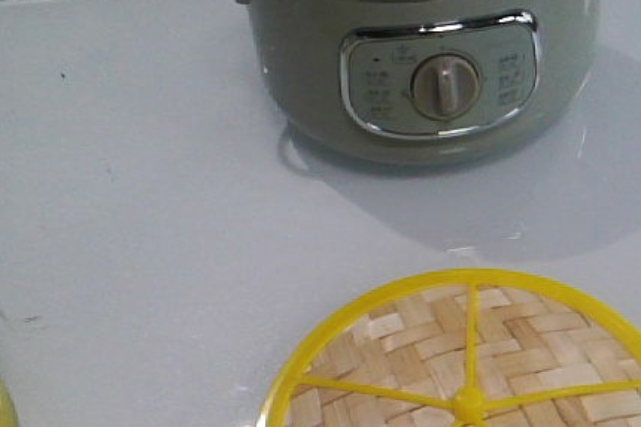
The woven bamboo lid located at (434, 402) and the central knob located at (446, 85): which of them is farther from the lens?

the central knob

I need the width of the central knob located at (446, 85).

about 4.0 centimeters

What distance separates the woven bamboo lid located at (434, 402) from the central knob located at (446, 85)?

about 19.0 centimeters

